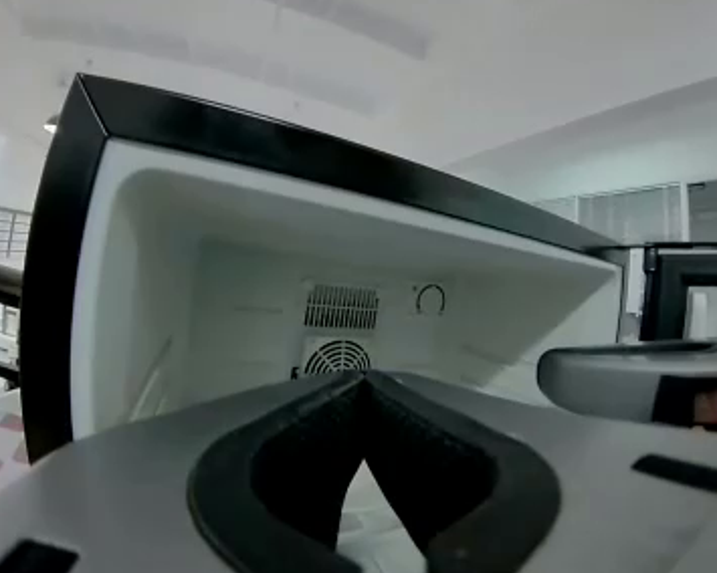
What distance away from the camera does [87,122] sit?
0.242 feet

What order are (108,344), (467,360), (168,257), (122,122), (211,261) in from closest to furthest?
(122,122) < (108,344) < (168,257) < (211,261) < (467,360)

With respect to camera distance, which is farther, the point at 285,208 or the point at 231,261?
the point at 231,261

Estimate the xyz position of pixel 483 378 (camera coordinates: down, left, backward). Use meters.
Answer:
(0.123, -0.161, -0.383)

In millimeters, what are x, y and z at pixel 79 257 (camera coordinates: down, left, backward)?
(-6, 94, -82)

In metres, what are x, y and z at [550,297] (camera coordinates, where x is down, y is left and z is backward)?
(0.018, -0.208, -0.303)

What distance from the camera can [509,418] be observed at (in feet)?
0.240

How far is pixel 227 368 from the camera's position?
1.010 feet

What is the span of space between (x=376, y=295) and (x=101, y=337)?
0.984 feet

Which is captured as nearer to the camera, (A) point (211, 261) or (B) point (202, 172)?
(B) point (202, 172)

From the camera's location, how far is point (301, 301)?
1.091 feet

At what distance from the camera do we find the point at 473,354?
40.2 centimetres

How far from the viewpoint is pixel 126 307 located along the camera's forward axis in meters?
0.114

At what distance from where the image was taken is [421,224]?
0.133 meters

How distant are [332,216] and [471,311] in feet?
1.091

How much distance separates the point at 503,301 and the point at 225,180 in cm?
35.1

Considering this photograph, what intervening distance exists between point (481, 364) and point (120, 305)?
391 mm

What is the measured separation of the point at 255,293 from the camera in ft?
1.020

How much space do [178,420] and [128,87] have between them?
0.107m

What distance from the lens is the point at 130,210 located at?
98mm

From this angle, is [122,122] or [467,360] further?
[467,360]

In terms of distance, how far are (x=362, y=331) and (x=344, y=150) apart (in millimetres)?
279

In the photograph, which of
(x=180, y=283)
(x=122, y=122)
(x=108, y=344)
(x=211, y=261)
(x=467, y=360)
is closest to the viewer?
(x=122, y=122)
